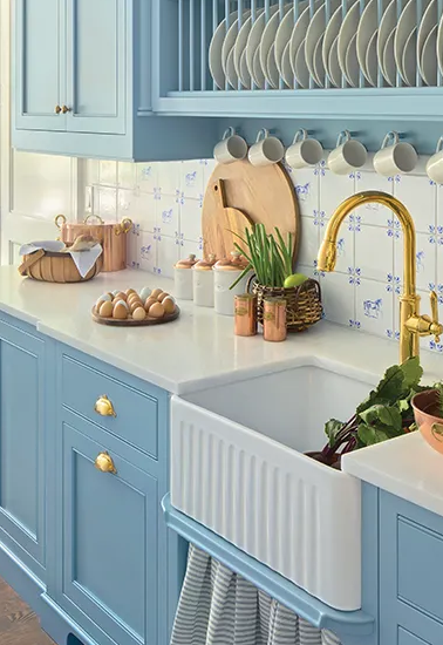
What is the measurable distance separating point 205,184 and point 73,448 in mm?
921

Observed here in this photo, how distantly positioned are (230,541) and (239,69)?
1.14 meters

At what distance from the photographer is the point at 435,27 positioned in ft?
5.99

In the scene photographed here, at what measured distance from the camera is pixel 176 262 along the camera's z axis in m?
3.12

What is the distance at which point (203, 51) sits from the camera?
2.47 metres

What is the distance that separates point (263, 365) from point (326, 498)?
0.62 meters

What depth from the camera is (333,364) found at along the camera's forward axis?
7.14 ft

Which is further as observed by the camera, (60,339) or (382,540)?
(60,339)

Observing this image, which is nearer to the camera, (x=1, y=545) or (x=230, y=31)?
(x=230, y=31)

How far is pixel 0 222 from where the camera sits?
464 cm

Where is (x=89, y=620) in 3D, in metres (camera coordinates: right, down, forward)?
(-0.33, 0.74, 2.51)

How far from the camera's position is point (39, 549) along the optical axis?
9.13 ft

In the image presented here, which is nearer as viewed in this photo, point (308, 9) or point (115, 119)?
point (308, 9)

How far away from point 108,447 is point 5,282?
102cm

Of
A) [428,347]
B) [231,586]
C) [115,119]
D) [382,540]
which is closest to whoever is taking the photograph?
[382,540]

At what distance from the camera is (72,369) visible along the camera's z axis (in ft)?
8.19

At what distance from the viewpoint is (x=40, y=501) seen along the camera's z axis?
2746 mm

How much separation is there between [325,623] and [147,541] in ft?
2.36

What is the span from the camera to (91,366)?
2398 mm

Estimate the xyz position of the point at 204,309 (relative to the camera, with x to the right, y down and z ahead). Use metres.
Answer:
(-0.05, -0.04, 2.74)

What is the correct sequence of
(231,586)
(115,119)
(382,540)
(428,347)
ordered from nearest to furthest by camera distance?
(382,540) → (231,586) → (428,347) → (115,119)

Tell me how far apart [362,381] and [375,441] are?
0.38 metres

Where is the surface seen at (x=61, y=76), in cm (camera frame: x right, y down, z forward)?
(-49, -75, 296)
